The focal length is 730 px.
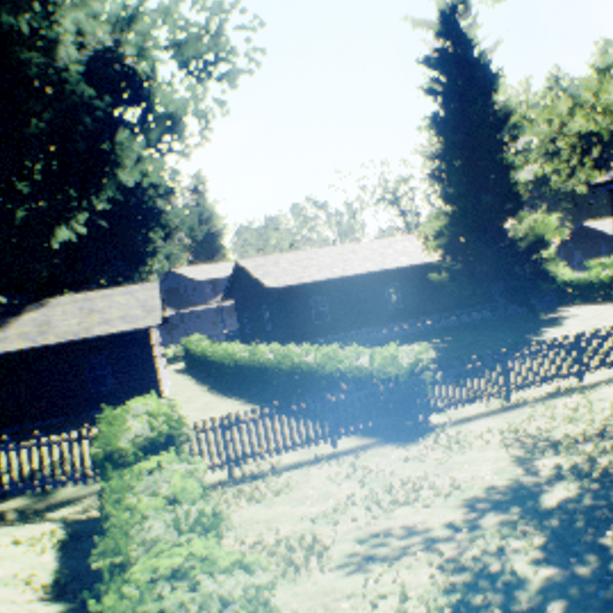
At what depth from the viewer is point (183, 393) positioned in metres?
37.0

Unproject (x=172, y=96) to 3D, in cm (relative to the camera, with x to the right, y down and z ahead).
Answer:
(-488, -777, 2835)

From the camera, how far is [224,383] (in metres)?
36.8

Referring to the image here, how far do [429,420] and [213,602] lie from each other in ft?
45.3

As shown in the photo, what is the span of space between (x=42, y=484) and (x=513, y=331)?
91.3 ft

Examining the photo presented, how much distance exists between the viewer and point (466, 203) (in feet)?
139

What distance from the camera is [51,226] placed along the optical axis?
31647 millimetres

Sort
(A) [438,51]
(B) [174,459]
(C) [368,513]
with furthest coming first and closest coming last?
(A) [438,51]
(C) [368,513]
(B) [174,459]

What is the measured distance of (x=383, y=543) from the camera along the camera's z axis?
1026cm

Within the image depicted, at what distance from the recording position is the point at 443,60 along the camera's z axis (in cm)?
4306

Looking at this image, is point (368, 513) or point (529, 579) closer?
point (529, 579)

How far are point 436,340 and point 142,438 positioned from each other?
102 ft

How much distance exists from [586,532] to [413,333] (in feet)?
122

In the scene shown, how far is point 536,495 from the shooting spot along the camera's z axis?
11.0m

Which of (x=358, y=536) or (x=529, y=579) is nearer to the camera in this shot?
(x=529, y=579)

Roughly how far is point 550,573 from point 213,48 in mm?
24812

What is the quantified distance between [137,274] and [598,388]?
50.1m

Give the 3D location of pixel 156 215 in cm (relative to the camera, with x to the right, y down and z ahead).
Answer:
(-1074, -651, 5512)

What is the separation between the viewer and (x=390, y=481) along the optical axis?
1328 centimetres

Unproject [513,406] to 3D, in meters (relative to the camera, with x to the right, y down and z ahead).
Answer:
(5.37, 2.60, 18.15)

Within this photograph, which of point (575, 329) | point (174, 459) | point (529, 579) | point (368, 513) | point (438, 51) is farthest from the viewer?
point (438, 51)

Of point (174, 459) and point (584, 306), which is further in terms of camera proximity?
point (584, 306)

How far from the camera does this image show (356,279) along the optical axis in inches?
1771
